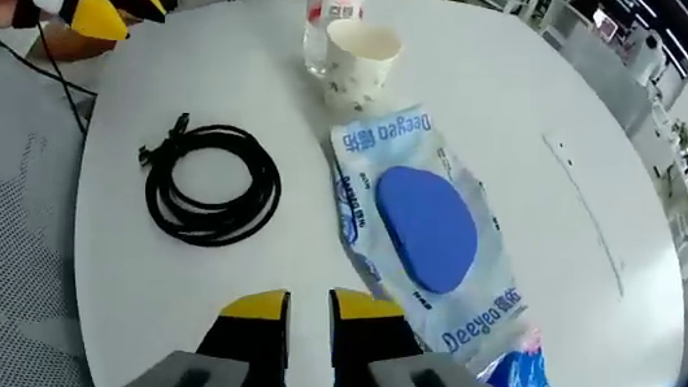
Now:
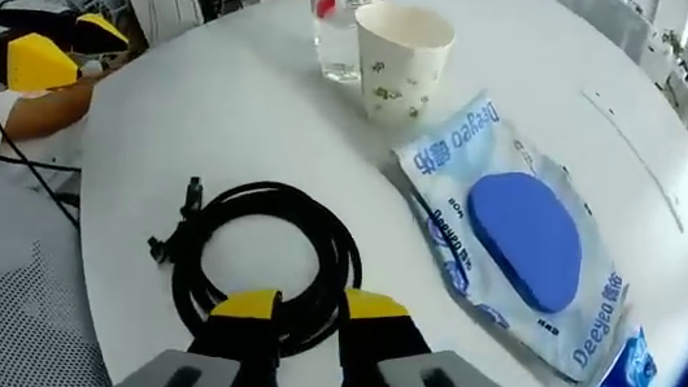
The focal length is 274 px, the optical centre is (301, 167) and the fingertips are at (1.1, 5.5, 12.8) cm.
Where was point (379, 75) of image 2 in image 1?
[334, 73]
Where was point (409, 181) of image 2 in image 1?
[334, 151]
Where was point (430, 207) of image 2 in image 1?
[343, 173]
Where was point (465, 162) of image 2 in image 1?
[385, 152]
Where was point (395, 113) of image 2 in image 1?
[341, 103]
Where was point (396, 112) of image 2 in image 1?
[342, 102]
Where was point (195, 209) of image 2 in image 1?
[179, 133]
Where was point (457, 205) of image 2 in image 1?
[366, 179]
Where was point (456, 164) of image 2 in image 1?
[377, 151]
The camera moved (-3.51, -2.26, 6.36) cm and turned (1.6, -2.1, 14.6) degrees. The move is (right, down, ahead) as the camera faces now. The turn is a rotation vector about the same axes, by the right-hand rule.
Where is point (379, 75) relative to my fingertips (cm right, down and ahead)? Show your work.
In image 1: (334, 73)
Lens distortion: too large to triangulate
Depth ≈ 16.5 cm
Right of the camera ≈ 5.0 cm
Down from the camera ≈ -5.9 cm
Offset = (right, down, depth) − fingertips = (5.0, -5.9, 16.5) − (1.1, 5.5, 12.8) = (3.9, -11.4, 3.7) cm
Between the fingers? no
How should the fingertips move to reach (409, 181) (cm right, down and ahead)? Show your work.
In image 1: (334, 151)
Lens distortion: too large to triangulate
Depth ≈ 16.2 cm
Right of the camera ≈ 6.7 cm
Down from the camera ≈ 0.8 cm
Offset = (right, down, depth) − fingertips = (6.7, 0.8, 16.2) − (1.1, 5.5, 12.8) = (5.6, -4.7, 3.4) cm
Between the fingers? no
